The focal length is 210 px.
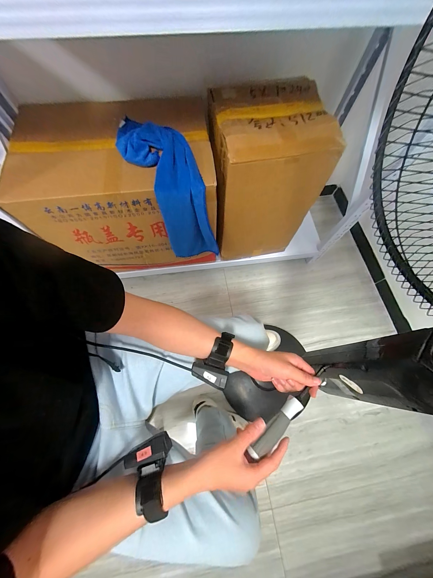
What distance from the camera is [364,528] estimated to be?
79.6cm

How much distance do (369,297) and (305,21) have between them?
1180 mm

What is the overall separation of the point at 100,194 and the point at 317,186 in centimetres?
62.4

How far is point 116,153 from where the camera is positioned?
2.004 ft

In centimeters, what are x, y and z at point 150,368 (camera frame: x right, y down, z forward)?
(-13.4, 16.0, 42.2)

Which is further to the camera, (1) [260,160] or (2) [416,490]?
(2) [416,490]

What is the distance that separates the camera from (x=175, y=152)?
1.890 ft

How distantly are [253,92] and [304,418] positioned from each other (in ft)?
3.84

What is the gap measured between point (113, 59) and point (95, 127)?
0.637 feet

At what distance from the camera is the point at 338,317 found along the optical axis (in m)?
1.10

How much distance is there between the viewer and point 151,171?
1.931 feet

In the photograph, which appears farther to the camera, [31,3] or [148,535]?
[148,535]

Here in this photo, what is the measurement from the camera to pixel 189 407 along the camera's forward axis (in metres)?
0.90

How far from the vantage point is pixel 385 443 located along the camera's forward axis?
0.90m

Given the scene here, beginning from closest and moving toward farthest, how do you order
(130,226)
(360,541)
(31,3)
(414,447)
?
(31,3) < (130,226) < (360,541) < (414,447)

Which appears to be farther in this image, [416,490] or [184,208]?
[416,490]

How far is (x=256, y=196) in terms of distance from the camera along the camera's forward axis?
0.66 m

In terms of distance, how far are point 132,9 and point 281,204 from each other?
0.53 meters

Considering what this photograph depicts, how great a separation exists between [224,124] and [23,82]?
658 mm

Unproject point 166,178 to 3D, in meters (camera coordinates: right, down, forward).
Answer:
(-0.136, -0.302, 0.572)

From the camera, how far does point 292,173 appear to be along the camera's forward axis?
0.58 meters

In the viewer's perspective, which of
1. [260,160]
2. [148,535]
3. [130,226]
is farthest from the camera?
[130,226]

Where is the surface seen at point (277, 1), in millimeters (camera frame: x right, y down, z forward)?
(83, -390, 285)
